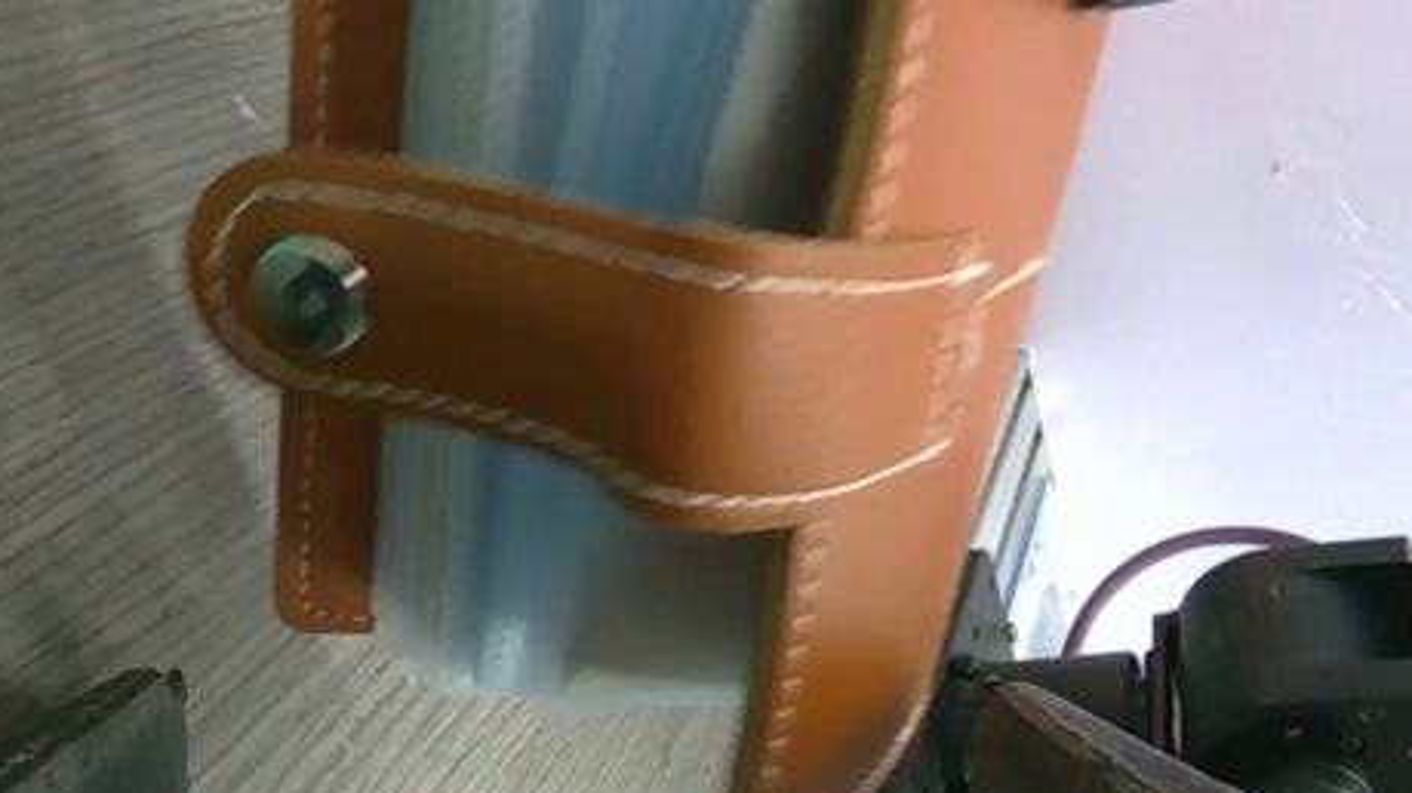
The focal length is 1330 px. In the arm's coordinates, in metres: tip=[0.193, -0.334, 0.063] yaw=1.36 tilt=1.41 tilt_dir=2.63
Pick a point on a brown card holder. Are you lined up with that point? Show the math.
Brown card holder: pixel (758, 373)
Spot straight below the gripper: (577, 708)
Offset right in the image ≈ -0.043 m, ignoring height (the point only appears right of the landing spot because of the viewpoint)
Offset up in the image ≈ 0.012 m
Image right, in the arm's axes = (cos(yaw), sin(yaw)) = (cos(1.36), sin(1.36)) = (0.209, 0.978)
Image up, in the arm's axes = (-sin(yaw), cos(yaw)) = (-0.978, 0.209)
Move = offset right × image right + offset up × image up = -0.043 × (0.209, 0.978) + 0.012 × (-0.978, 0.209) = (-0.021, -0.040) m
Goal = tip + move = (0.193, -0.334) + (-0.021, -0.040) = (0.172, -0.374) m
Distance to move = √((-0.021)² + (-0.040)²) = 0.045 m
Lined up (within 0.02 m)? 0.045 ≥ 0.02, so no
